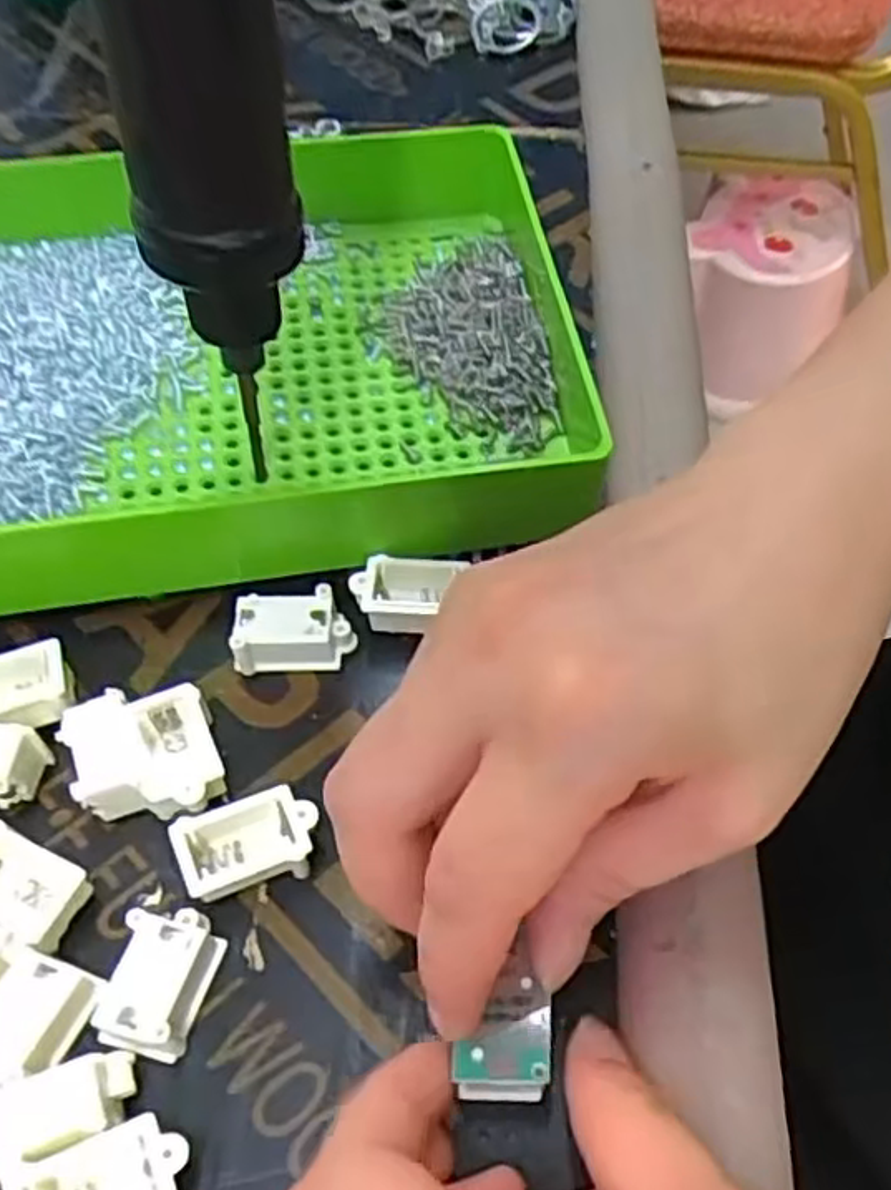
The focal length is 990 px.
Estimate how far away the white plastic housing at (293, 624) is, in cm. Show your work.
Endpoints: (228, 640), (357, 639)
Actual size ≈ 3.3 cm
Size in the image = √((357 - 228)² + (640 - 639)²) = 129 px
Depth = focal length · actual size / size in the image = 990 · 3.3 / 129 = 25.3 cm
